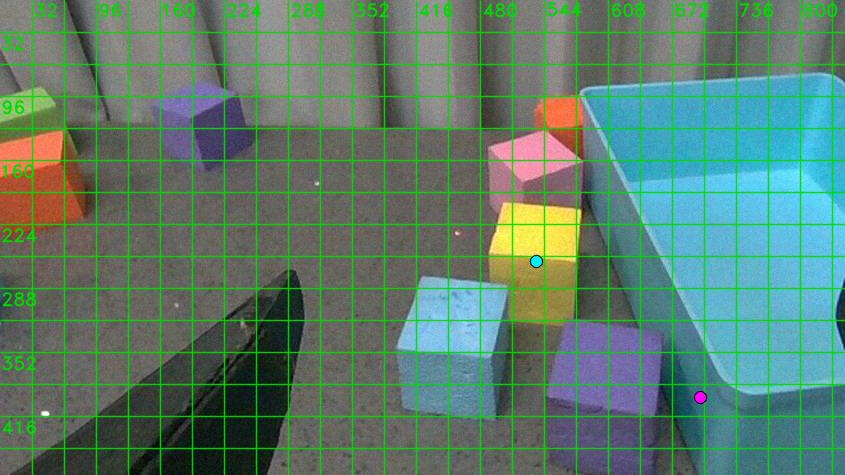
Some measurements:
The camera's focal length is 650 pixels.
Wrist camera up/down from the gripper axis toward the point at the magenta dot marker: Down
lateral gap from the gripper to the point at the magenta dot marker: 0.095 m right
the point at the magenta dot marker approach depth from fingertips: 0.153 m
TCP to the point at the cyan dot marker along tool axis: 0.259 m
